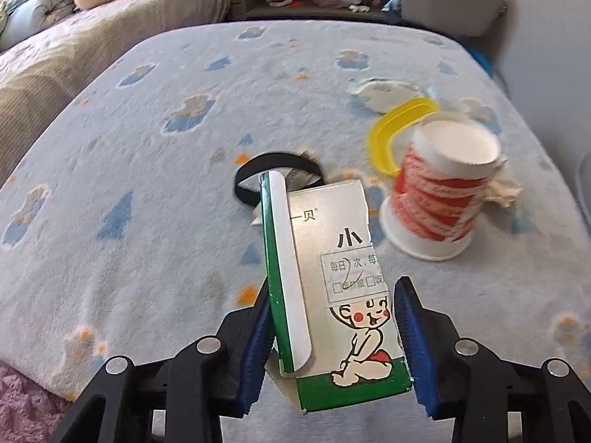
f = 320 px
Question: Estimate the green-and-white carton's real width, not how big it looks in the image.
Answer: Maybe 41 millimetres.

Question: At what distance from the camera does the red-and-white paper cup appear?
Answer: 185 millimetres, roughly.

